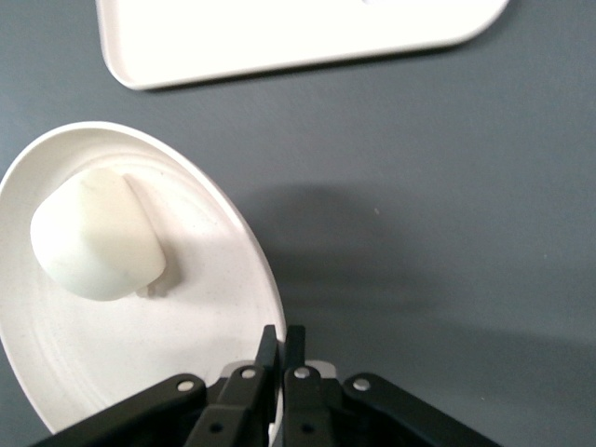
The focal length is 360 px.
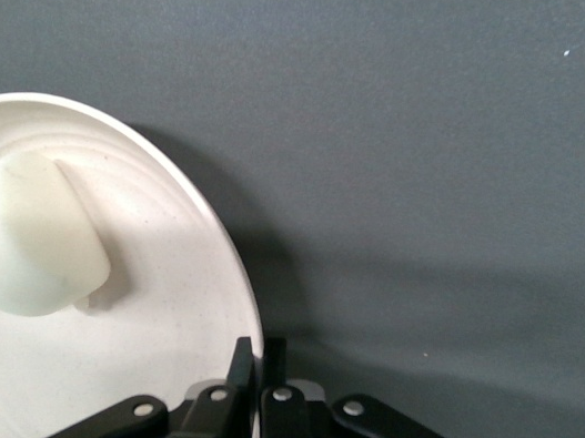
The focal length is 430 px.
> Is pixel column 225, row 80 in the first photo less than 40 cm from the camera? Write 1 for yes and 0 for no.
1
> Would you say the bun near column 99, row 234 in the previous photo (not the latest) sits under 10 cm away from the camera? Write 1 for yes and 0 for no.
0
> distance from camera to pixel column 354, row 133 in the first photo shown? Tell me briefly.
25.4 cm from the camera.
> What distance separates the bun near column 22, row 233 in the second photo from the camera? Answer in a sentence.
That's 15.1 cm.
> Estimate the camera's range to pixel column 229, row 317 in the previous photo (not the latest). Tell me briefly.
Maybe 17.4 cm.
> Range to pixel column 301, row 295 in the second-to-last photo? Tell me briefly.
28.8 cm, roughly.
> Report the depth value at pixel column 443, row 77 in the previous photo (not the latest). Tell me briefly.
Close to 23.0 cm.
